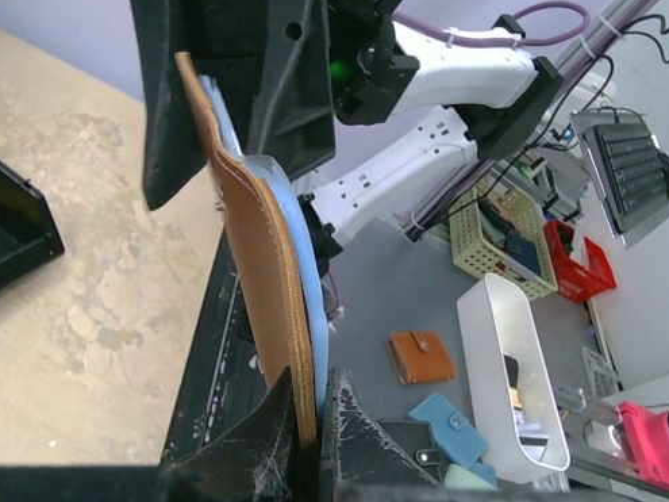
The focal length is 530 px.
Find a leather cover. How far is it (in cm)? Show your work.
Position in the image: (460, 441)
Edge pixels: (421, 402), (478, 458)
Size in pixels = sqrt((478 - 421)^2 + (458 - 402)^2) = 80 px
Physical size ≈ 10.5 cm
Depth = focal length * physical size / size in pixels = 530 * 10.5 / 80 = 69.6 cm
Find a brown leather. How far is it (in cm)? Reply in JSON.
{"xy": [420, 360], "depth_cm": 77.5}
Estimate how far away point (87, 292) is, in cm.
57.0
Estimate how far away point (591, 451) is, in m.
0.89
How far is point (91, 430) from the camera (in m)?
0.49
